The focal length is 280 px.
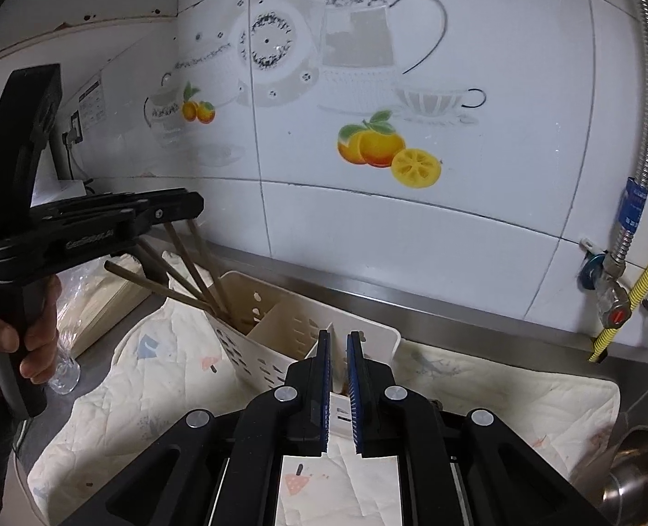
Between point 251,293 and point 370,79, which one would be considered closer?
point 370,79

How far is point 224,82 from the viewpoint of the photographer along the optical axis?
26.4 cm

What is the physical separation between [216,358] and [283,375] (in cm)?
18.2

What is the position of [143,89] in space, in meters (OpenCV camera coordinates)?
(-0.289, -0.276, 0.316)

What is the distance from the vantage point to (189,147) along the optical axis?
0.342 m

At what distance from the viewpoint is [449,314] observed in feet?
0.932

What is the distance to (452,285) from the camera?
28.6 cm

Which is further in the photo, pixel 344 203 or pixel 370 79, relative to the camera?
pixel 344 203

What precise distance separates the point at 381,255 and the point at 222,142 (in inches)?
9.37

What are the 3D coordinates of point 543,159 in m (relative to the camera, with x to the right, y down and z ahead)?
(0.186, -0.091, 0.176)

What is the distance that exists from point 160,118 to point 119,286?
0.319 meters

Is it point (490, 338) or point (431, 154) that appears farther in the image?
point (490, 338)

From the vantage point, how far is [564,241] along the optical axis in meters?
0.199

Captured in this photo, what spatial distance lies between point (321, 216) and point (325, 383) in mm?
246

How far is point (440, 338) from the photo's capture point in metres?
0.296

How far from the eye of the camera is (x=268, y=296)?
297mm

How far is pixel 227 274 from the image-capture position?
302mm
